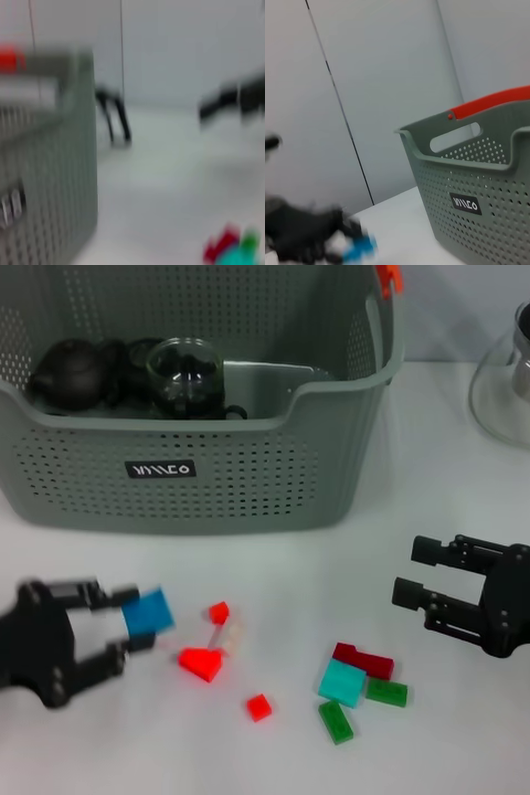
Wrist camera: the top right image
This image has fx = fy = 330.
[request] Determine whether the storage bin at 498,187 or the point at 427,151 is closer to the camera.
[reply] storage bin at 498,187
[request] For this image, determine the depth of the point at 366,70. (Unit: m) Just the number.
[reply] 0.872
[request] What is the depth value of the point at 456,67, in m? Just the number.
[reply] 0.910
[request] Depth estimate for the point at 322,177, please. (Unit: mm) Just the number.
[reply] 872
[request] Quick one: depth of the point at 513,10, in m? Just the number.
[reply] 0.650
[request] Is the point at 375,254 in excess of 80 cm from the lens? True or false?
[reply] false
